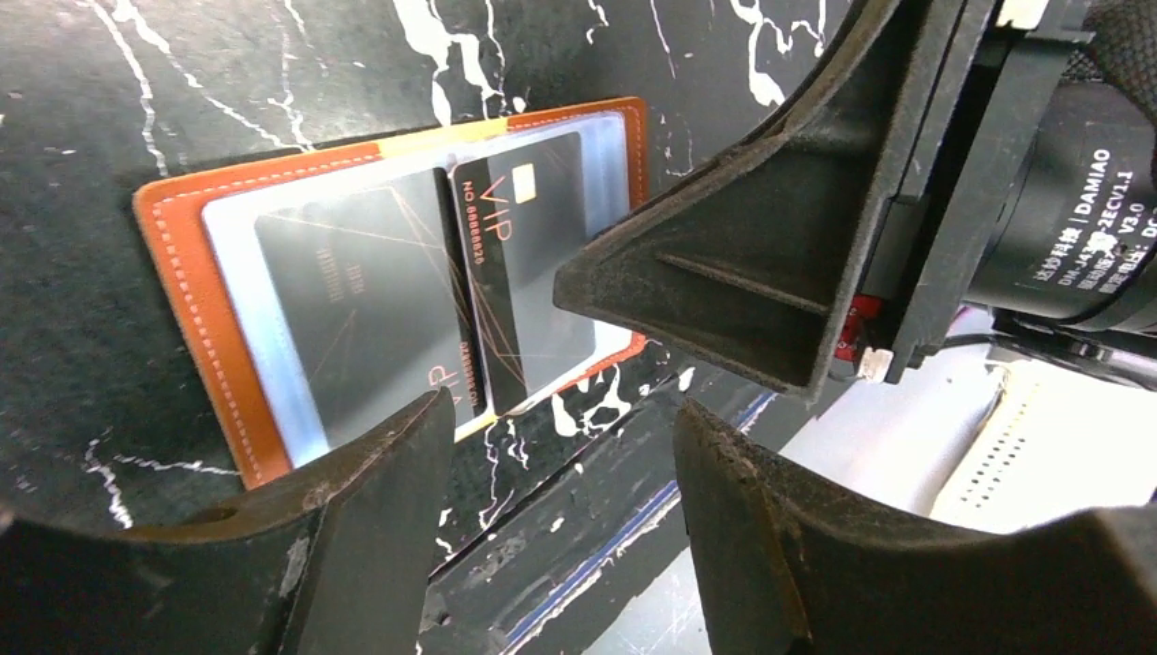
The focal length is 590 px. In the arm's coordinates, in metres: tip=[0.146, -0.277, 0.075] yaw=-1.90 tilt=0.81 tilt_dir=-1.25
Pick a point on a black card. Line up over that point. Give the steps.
Black card: at (359, 249)
Spot straight below the gripper: (453, 337)
Error right in the image ≈ -0.025 m
Error up in the image ≈ 0.034 m
Image right, in the arm's axes = (cos(yaw), sin(yaw)) = (cos(-1.90), sin(-1.90)) = (-0.323, -0.946)
Image up, in the arm's axes = (-sin(yaw), cos(yaw)) = (0.946, -0.323)
Move = error right · image right + error up · image up = -0.025 · (-0.323, -0.946) + 0.034 · (0.946, -0.323) = (0.040, 0.013) m
New position = tip + move = (0.146, -0.277) + (0.040, 0.013) = (0.186, -0.264) m
Distance to move = √(0.040² + 0.013²) = 0.042 m
Already lined up (within 0.02 m)? 0.042 ≥ 0.02, so no
